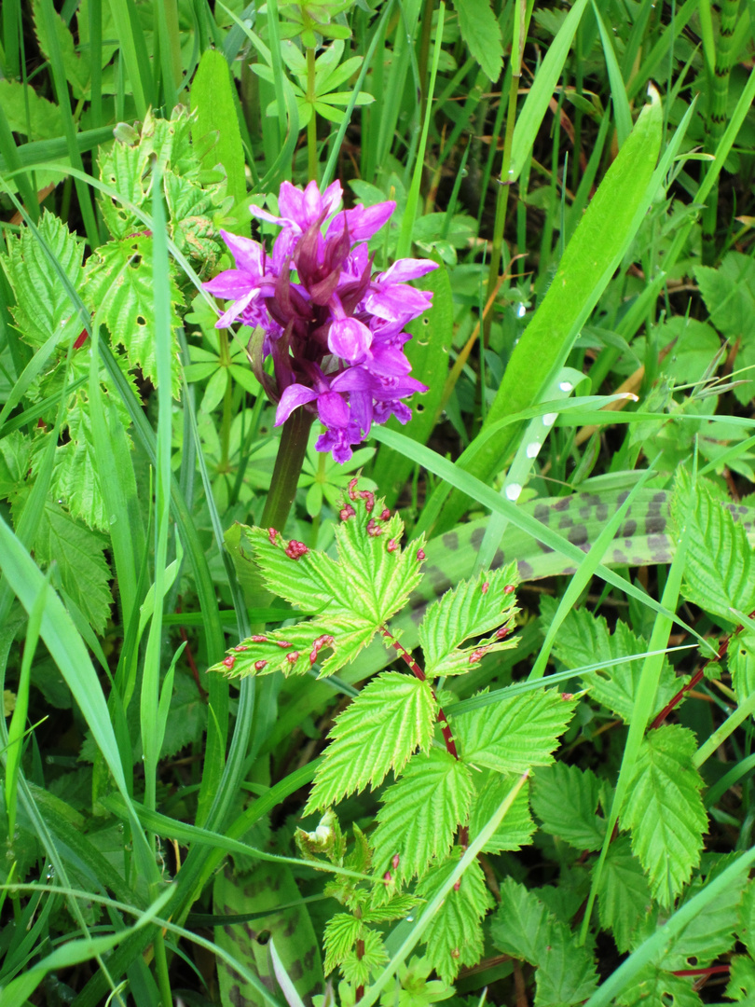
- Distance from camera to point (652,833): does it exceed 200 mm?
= Yes.
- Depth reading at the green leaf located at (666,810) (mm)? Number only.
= 248
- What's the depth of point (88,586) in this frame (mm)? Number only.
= 259
